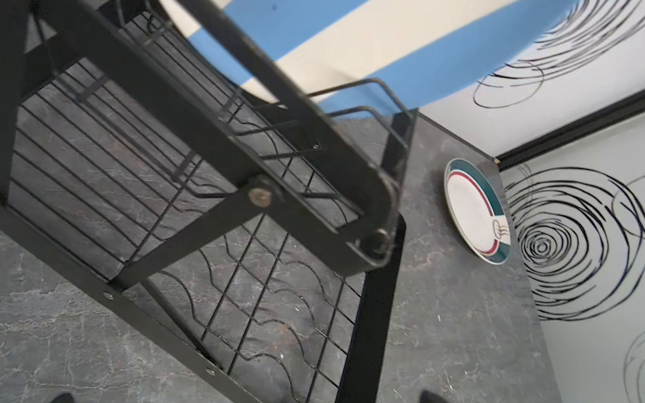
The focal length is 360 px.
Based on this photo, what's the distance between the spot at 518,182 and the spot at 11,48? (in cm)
Best guess: 104.9 cm.
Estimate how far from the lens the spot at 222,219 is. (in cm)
Maybe 13.9 cm.
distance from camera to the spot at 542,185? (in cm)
Close to 95.0 cm.
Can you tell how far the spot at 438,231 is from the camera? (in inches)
Around 26.9 in.
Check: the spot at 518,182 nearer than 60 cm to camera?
no
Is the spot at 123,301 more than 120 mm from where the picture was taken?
yes
